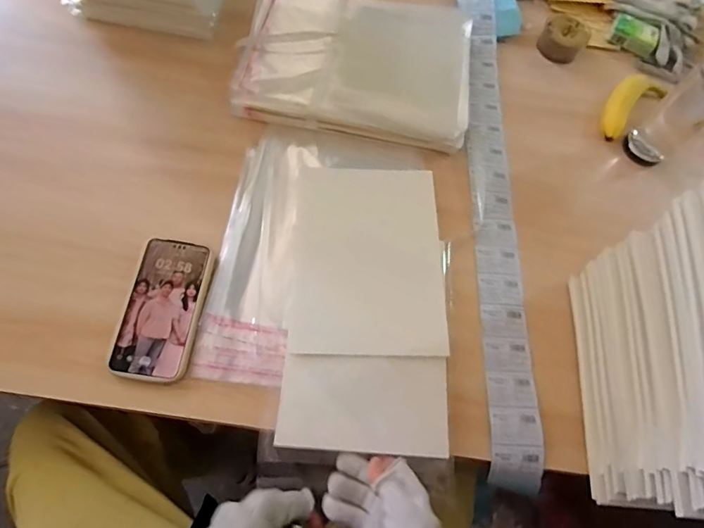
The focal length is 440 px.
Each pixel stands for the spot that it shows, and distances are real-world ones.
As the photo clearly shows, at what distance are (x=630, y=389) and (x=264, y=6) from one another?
704mm

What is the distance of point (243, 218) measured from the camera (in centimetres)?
57.0

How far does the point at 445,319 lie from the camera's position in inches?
21.11

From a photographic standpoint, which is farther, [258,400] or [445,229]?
[445,229]

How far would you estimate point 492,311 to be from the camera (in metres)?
0.559

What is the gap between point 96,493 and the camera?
1.754ft

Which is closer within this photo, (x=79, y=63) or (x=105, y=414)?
(x=105, y=414)

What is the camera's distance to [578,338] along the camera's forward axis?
54.3 cm

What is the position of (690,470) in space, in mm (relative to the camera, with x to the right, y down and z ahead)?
(277, 169, 361)

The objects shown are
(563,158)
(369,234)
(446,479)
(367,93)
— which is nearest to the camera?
(446,479)

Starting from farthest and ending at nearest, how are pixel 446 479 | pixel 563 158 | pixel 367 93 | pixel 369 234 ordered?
pixel 563 158 → pixel 367 93 → pixel 369 234 → pixel 446 479

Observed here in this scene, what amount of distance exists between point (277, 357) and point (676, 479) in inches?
15.46

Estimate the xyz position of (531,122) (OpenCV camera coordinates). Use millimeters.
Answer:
(291, -228, 713)

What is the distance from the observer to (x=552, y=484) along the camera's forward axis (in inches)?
40.46

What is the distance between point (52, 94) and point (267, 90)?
36.5cm

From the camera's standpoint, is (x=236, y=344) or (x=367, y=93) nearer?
(x=236, y=344)

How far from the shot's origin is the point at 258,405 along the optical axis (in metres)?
0.486

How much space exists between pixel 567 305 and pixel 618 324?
9.1 cm

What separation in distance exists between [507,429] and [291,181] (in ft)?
1.332

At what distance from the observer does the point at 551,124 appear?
70.3cm

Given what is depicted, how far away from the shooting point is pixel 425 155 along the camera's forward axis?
2.059ft

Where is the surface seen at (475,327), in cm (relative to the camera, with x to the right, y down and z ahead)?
(15.3, 7.8, 54.7)

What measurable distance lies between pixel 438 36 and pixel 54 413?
749 millimetres
